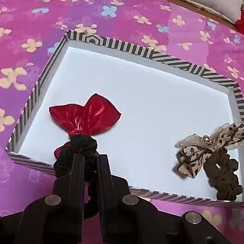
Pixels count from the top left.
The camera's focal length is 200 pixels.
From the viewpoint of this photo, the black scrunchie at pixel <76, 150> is 129 mm away.
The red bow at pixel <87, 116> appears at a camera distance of 241 mm.
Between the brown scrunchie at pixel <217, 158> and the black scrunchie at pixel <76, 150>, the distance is 216 mm.
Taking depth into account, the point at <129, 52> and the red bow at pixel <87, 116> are 151 mm apart.
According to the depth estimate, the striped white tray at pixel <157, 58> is 331 mm from the camera.
